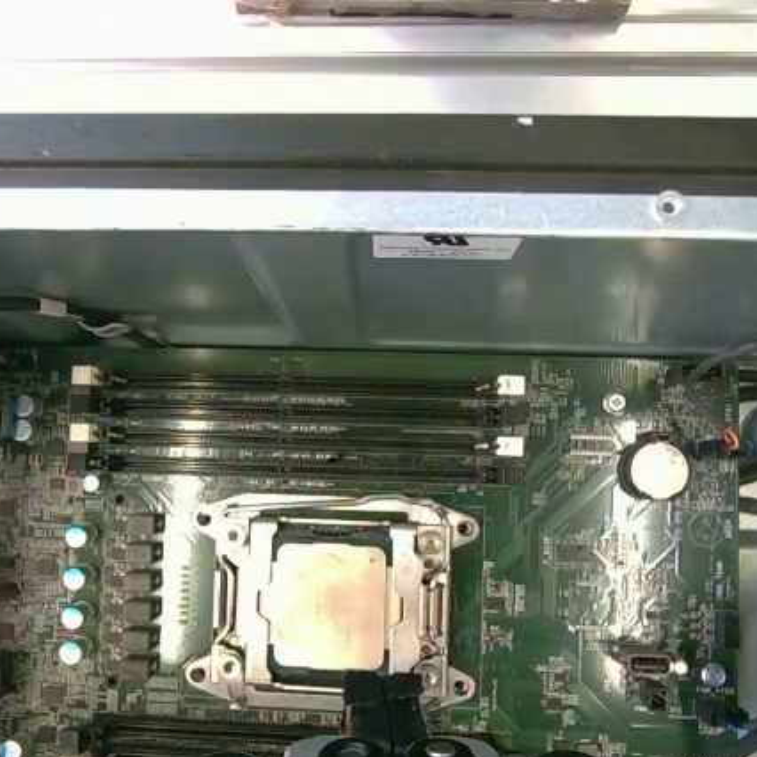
### I'm wondering whether the round coin battery is less wide than 0.45 inches. True or false?
False.

### The cpu cover is how far from the camera, in inches? Leave out the unit.
9.6

### Depth to the round coin battery, please. (Unit: inches) Leave out the unit.
9.6

